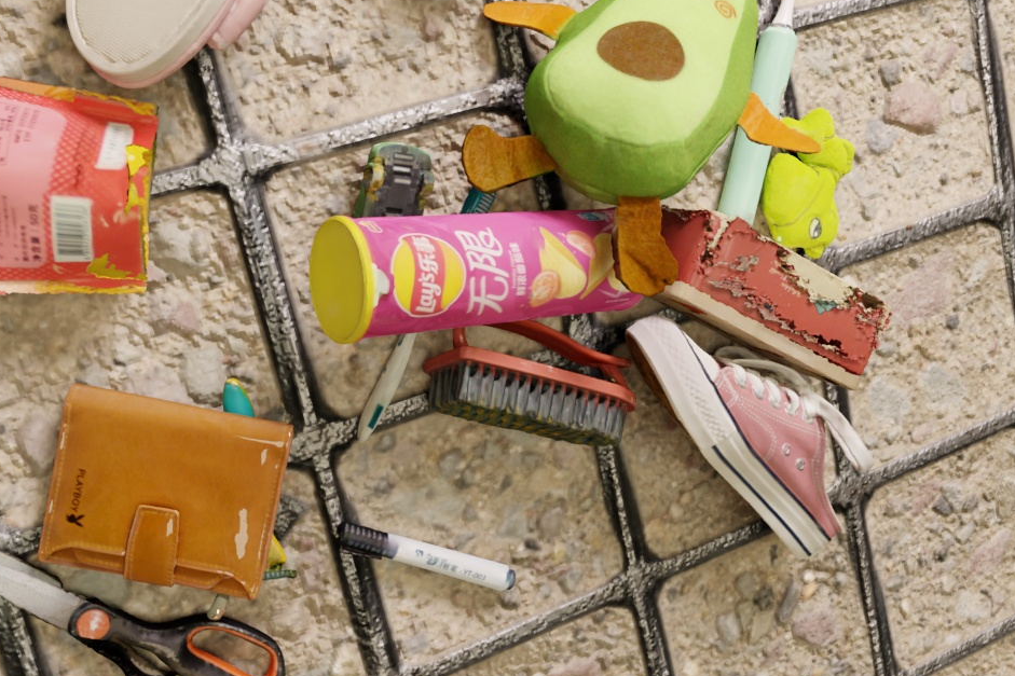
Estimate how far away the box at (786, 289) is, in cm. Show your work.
Edges: (662, 234), (878, 344)
Physical span parallel to the image plane: about 16.6 cm
Apparent span = sqrt((878 - 662)^2 + (344 - 234)^2) = 242 px
Focal length: about 990 px
Depth = focal length * physical span / apparent span = 990 * 16.6 / 242 = 67.9 cm
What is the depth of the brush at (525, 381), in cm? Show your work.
Edges: (425, 361), (634, 407)
Physical span parallel to the image plane: about 14.1 cm
Apparent span = sqrt((634 - 425)^2 + (407 - 361)^2) = 214 px
Depth = focal length * physical span / apparent span = 990 * 14.1 / 214 = 65.2 cm
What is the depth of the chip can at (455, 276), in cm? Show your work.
Edges: (310, 282), (613, 247)
Physical span parallel to the image plane: about 18.5 cm
Apparent span = sqrt((613 - 310)^2 + (282 - 247)^2) = 305 px
Depth = focal length * physical span / apparent span = 990 * 18.5 / 305 = 60.0 cm
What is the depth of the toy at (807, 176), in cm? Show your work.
Edges: (822, 107), (789, 249)
Physical span parallel to the image plane: about 10.6 cm
Apparent span = sqrt((822 - 789)^2 + (249 - 107)^2) = 146 px
Depth = focal length * physical span / apparent span = 990 * 10.6 / 146 = 71.9 cm
